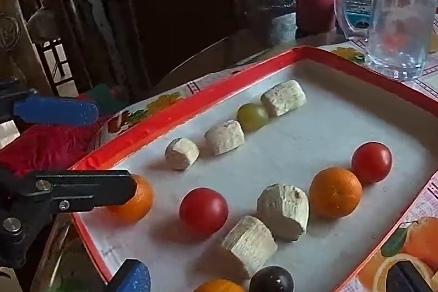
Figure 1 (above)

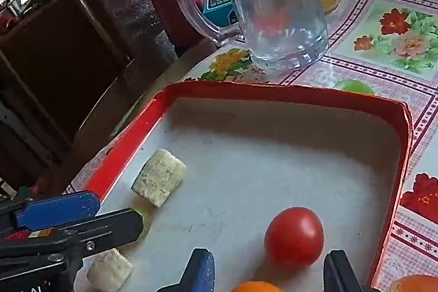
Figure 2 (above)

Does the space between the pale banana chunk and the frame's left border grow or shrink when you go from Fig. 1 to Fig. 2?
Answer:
shrink
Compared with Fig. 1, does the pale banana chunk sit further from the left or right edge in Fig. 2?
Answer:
right
